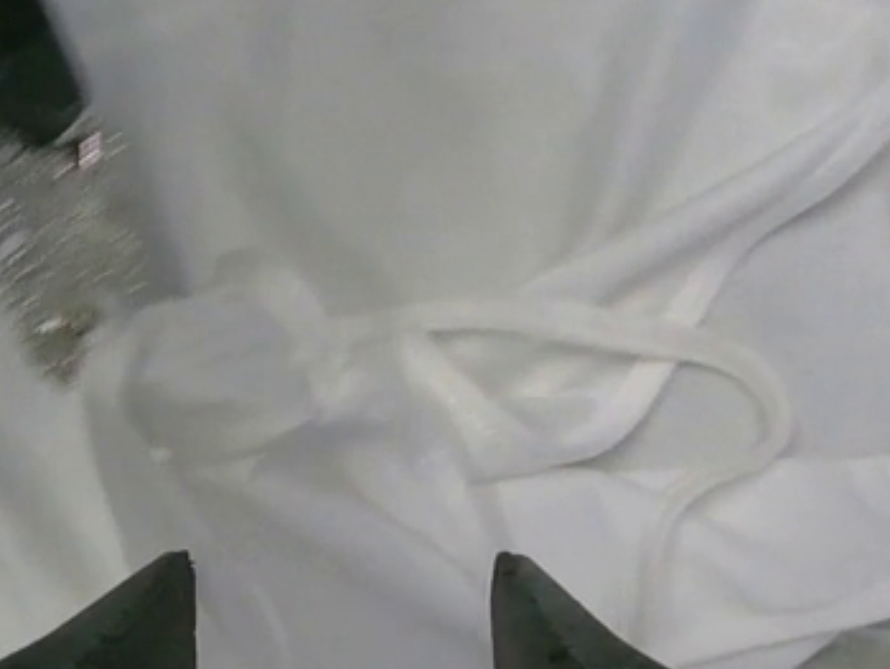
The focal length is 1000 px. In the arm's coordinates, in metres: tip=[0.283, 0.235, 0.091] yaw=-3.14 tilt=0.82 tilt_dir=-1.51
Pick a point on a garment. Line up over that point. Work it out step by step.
Garment: pixel (540, 151)
Spot straight below the gripper: (373, 519)
Offset right in the picture ≈ 0.035 m
Offset up in the picture ≈ 0.080 m
Picture right, in the arm's axes = (cos(yaw), sin(yaw)) = (cos(-3.14), sin(-3.14)) = (-1.000, -0.002)
Picture up, in the arm's axes = (-sin(yaw), cos(yaw)) = (0.002, -1.000)
Move = offset right · picture right + offset up · picture up = 0.035 · (-1.000, -0.002) + 0.080 · (0.002, -1.000) = (-0.035, -0.080) m
Target = tip + move = (0.283, 0.235) + (-0.035, -0.080) = (0.248, 0.155) m
Distance to move = √((-0.035)² + (-0.080)²) = 0.087 m
Lined up already (within 0.02 m)? 0.087 ≥ 0.02, so no
